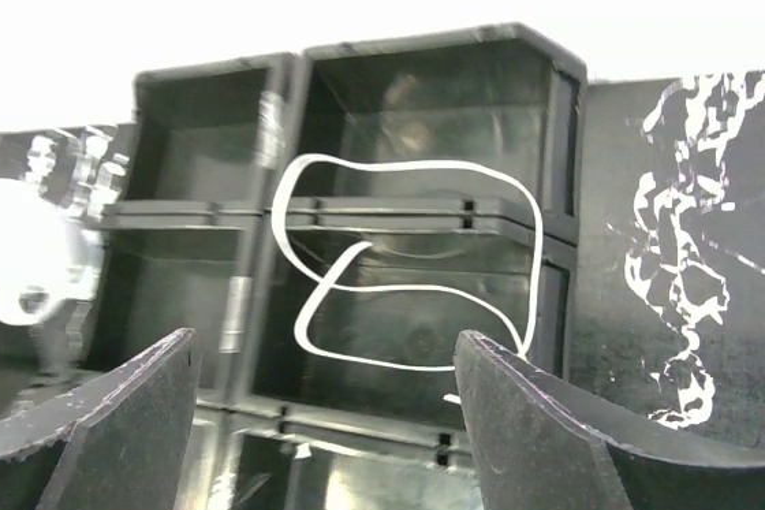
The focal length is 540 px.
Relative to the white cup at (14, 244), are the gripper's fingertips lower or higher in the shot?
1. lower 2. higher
1.
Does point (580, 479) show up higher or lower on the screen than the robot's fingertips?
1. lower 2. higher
1.
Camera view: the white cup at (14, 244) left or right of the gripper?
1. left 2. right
1.
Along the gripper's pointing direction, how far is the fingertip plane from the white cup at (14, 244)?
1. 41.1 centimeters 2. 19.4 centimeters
2.
